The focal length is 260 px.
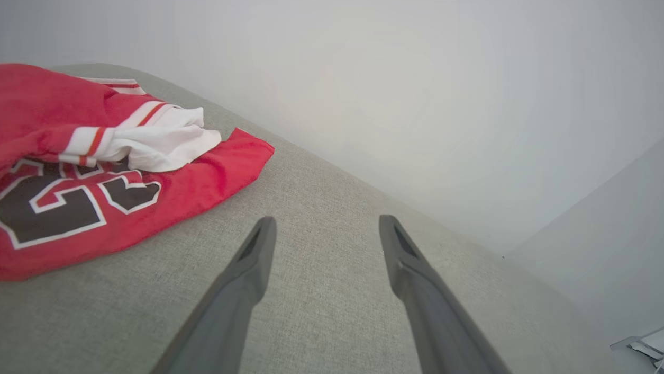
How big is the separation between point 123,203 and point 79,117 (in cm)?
7.1

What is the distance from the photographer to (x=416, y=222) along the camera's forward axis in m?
0.424

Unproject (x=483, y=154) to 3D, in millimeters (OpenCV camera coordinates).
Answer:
(356, -77, 608)

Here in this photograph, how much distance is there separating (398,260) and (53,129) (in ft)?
0.660

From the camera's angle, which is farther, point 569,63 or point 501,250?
point 501,250

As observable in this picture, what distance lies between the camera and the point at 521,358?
0.293m

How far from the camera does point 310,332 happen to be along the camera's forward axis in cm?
19.6

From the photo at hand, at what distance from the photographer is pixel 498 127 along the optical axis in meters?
0.573

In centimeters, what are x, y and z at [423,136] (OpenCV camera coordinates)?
(20.9, -11.5, 59.7)

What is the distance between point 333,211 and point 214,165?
0.147 meters

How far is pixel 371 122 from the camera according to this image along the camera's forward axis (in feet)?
1.930

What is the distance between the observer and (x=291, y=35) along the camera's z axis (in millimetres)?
509

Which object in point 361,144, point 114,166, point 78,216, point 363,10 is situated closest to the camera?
point 78,216

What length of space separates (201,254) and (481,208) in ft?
2.303

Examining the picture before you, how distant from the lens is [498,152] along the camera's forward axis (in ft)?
1.978

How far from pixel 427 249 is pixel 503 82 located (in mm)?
400

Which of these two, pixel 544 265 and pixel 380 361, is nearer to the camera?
pixel 380 361

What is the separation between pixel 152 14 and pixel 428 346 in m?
0.692

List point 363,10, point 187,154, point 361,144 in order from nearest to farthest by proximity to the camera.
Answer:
1. point 187,154
2. point 363,10
3. point 361,144

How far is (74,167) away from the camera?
0.559 feet

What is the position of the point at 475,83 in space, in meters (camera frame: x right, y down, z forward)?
(0.293, -0.210, 0.529)

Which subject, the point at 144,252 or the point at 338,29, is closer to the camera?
the point at 144,252

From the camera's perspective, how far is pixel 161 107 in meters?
0.234
